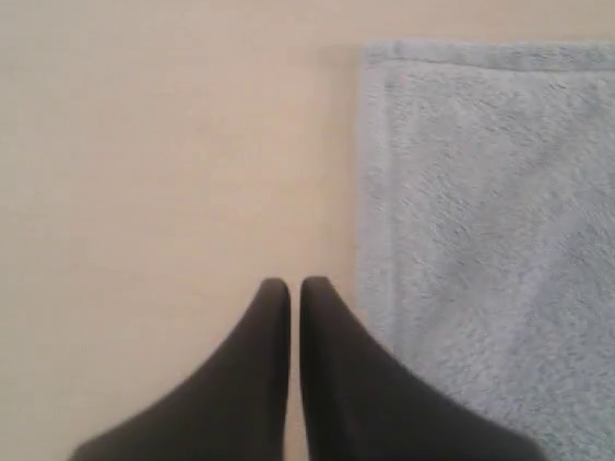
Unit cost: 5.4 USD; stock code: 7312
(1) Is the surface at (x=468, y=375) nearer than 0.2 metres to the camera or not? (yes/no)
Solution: no
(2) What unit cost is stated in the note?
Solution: 5.4 USD
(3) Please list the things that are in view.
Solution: A grey towel, a pale flat surface and two dark gripper fingers
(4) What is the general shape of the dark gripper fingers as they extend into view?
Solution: Tapered, narrowing towards the tips
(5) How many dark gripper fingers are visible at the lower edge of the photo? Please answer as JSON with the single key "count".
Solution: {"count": 2}
